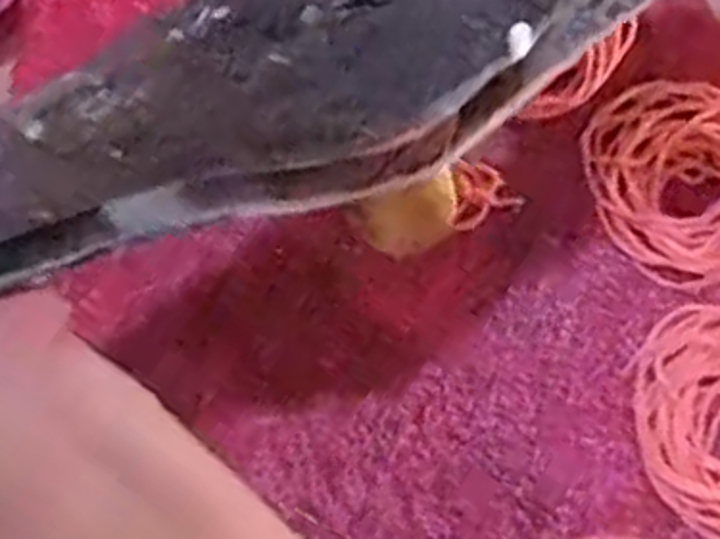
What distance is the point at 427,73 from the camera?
281 mm

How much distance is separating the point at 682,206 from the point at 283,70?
0.679 ft

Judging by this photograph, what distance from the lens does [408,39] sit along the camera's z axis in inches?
11.05

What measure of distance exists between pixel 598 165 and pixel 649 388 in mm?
82

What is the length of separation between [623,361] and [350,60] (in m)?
0.184

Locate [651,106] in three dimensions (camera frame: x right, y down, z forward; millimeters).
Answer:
(109, -61, 436)

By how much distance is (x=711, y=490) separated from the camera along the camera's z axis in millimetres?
396

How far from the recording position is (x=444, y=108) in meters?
0.283

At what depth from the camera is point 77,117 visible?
287 millimetres

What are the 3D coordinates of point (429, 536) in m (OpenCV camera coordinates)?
(0.024, 0.087, 0.405)

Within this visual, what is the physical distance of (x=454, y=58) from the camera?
0.281 meters

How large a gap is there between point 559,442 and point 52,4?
244 millimetres

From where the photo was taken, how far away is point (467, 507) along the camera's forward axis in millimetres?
406

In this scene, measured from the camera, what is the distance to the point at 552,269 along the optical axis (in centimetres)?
43.1

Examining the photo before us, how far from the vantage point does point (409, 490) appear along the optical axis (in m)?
0.409

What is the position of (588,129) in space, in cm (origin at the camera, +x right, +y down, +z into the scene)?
(8.5, -5.2, 43.5)
